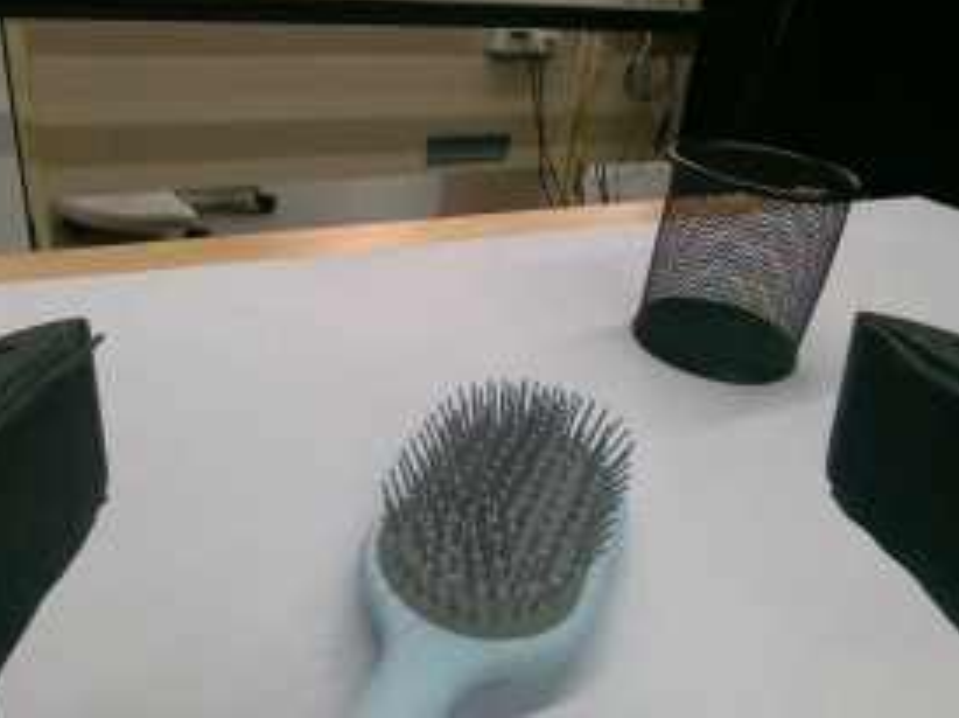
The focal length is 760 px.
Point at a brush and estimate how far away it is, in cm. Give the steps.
Pixel: (498, 544)
Edges: (370, 533), (607, 581)
Apparent size = sqrt((607 - 370)^2 + (581 - 533)^2) = 242 px
Physical size ≈ 7.3 cm
Distance = focal length * physical size / apparent size = 760 * 7.3 / 242 = 22.9 cm
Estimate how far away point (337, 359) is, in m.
0.36
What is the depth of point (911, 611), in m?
0.24
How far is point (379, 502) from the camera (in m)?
0.27
